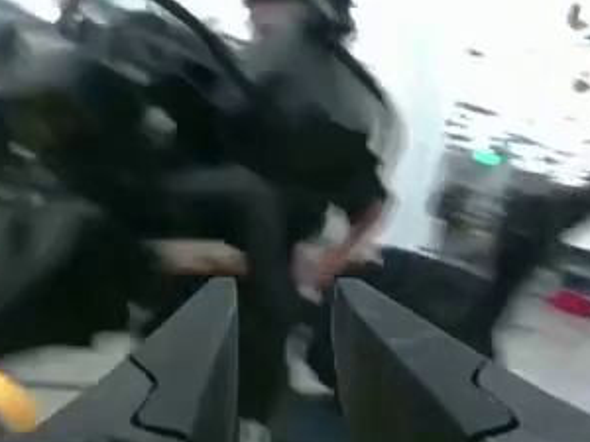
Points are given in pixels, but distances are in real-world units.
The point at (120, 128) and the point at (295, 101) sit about 8 centimeters from each other.
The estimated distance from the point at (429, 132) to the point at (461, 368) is 437 centimeters.
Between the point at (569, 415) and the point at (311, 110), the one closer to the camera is the point at (569, 415).
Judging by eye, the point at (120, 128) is 26 centimeters from the camera.
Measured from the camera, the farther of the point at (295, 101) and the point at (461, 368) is the point at (295, 101).
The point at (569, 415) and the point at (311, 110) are 24 centimeters apart.
